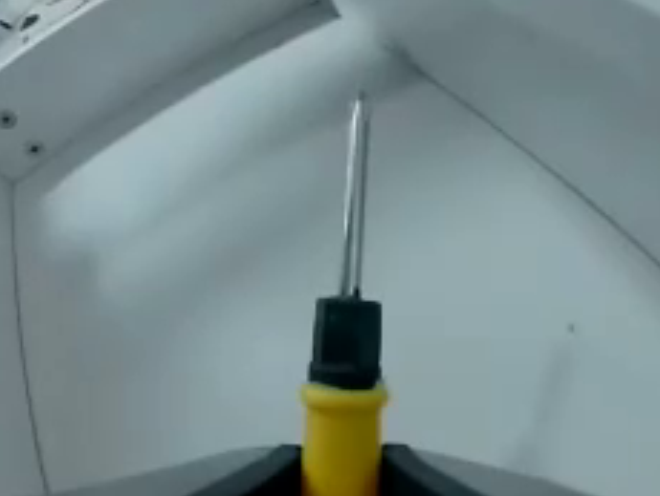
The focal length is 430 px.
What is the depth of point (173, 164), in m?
0.263
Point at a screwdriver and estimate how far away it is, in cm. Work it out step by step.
Pixel: (342, 371)
Endpoints: (304, 417), (379, 419)
Apparent span = √((379 - 304)² + (419 - 417)²) = 75 px
Actual span ≈ 1.7 cm
Depth = focal length · actual span / apparent span = 430 · 1.7 / 75 = 9.7 cm
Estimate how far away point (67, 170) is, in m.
0.287
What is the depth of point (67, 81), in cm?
27.2
